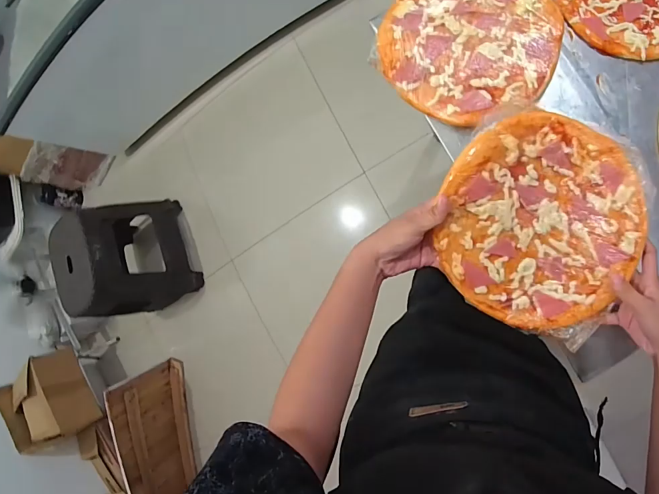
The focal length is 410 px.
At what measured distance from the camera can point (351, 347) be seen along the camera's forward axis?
418 millimetres

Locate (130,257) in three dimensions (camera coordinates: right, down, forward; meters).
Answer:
(-0.974, 0.065, 1.810)

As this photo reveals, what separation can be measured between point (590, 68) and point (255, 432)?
0.563m

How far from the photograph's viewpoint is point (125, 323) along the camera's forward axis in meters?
1.825

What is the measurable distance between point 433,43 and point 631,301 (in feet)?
1.342

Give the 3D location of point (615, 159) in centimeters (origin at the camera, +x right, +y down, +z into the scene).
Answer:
(30.6, -9.4, 35.8)

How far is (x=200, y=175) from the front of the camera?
1611 mm

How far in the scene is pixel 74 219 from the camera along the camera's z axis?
1207 millimetres

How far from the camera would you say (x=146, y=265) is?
1.868 m

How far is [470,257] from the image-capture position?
17.00 inches

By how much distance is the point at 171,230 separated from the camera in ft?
5.047

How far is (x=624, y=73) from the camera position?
0.404 m

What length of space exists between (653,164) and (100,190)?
2253 mm

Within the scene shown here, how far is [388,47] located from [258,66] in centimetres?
115.5

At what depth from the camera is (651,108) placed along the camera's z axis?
0.391m

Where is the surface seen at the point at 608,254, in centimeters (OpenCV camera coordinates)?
(29.5, 1.3, 36.6)
